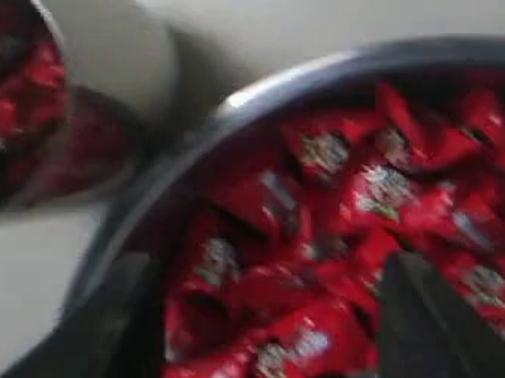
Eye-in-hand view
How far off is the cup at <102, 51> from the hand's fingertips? roughly 8.9 cm
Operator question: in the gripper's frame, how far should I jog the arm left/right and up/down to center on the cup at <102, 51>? left: 4.2 cm / up: 2.1 cm
